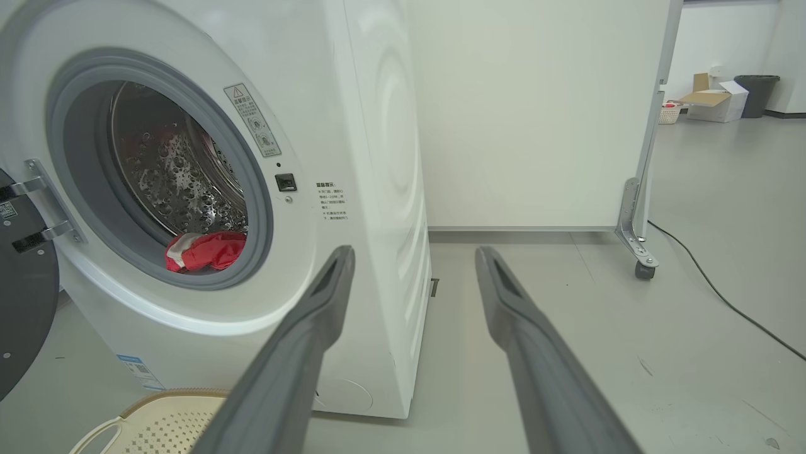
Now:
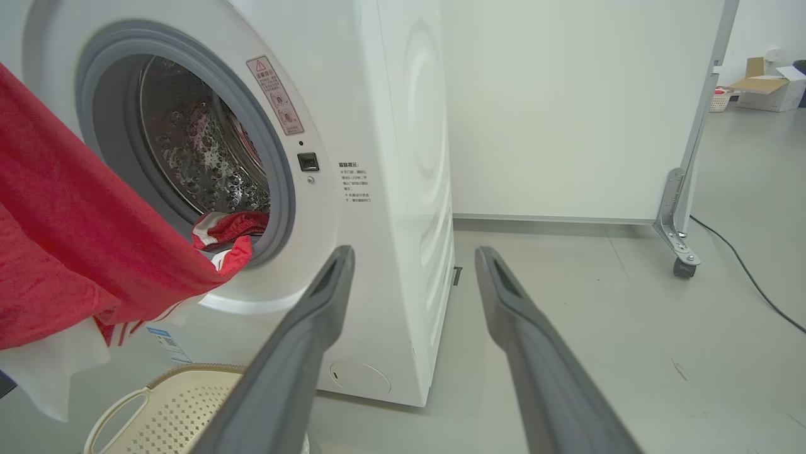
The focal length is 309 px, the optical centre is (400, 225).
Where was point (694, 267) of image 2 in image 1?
[653, 269]
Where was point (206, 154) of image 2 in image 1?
[178, 174]
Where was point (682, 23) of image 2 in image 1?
[629, 46]
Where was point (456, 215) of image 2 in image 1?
[430, 228]
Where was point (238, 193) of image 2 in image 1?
[211, 213]
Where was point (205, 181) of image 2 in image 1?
[177, 202]
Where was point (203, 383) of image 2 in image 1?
[180, 409]
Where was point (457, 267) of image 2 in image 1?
[434, 279]
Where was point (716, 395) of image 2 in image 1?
[679, 388]
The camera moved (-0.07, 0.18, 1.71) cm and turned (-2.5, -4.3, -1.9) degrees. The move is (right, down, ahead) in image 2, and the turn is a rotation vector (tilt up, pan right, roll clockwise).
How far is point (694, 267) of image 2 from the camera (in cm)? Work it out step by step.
Match in image 1: (653, 269)
Lens distortion: too large to triangulate
Depth by eye ≈ 69.8 cm
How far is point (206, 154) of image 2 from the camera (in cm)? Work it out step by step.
Match in image 1: (178, 174)
Lens distortion: small
Without the rotation = (178, 174) rotated by (2.5, 4.3, 1.9) degrees = (212, 156)
Shift in x = 212 - 206 = 6 px, too small to triangulate
Depth by eye ≈ 58.4 cm
